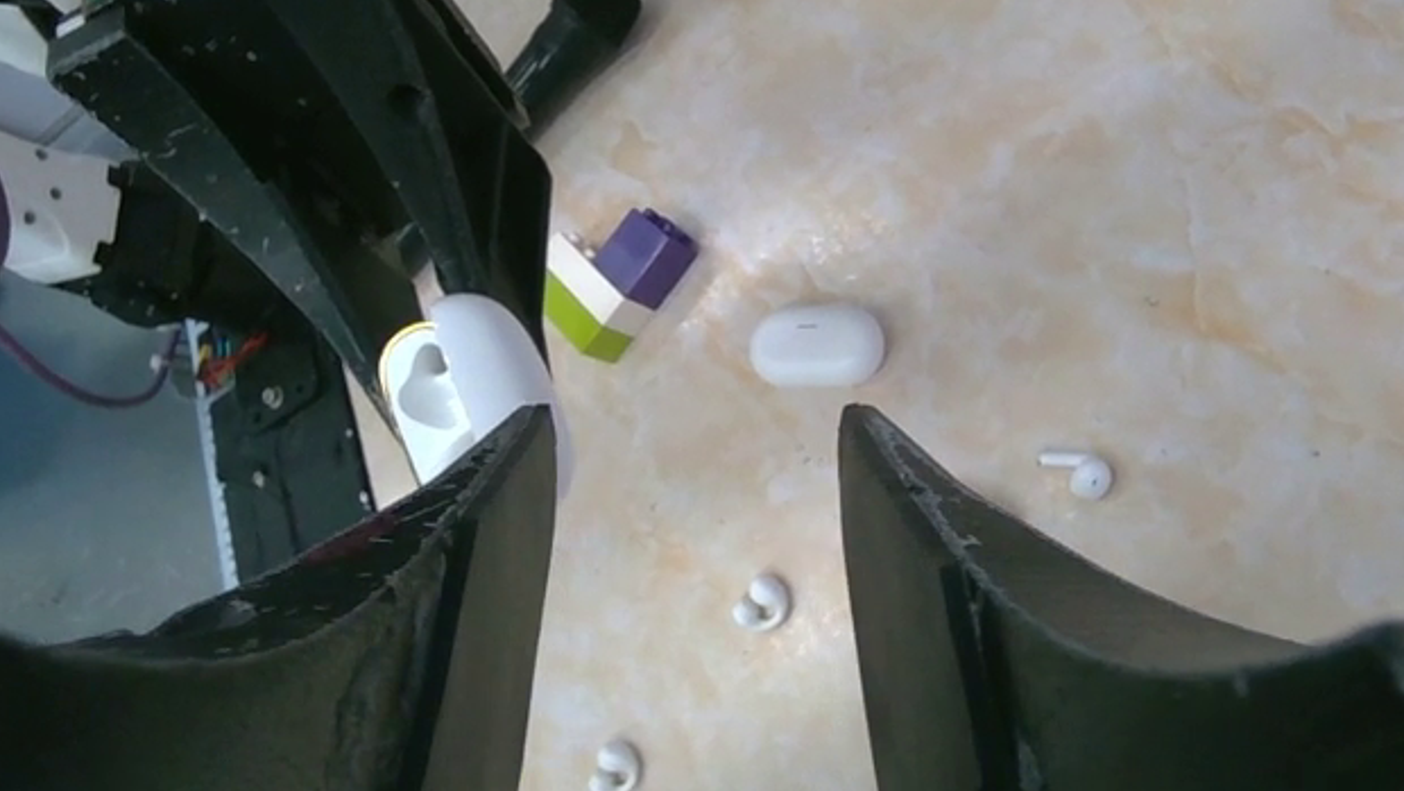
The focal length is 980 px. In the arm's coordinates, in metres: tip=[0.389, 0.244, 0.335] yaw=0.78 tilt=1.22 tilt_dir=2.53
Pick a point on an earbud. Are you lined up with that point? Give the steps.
Earbud: at (1081, 463)
Where the gripper would land if lowered straight down: (1016, 541)
Offset right in the image ≈ 0.031 m
Offset up in the image ≈ 0.031 m
Image right, in the arm's axes = (cos(yaw), sin(yaw)) = (cos(0.78), sin(0.78)) = (0.711, 0.703)
Image up, in the arm's axes = (-sin(yaw), cos(yaw)) = (-0.703, 0.711)
Move = offset right × image right + offset up × image up = 0.031 × (0.711, 0.703) + 0.031 × (-0.703, 0.711) = (0.000, 0.044) m
New position = tip + move = (0.389, 0.244) + (0.000, 0.044) = (0.389, 0.288) m
Length of the move = √(0.000² + 0.044²) = 0.044 m
Lined up (within 0.02 m)? 0.044 ≥ 0.02, so no
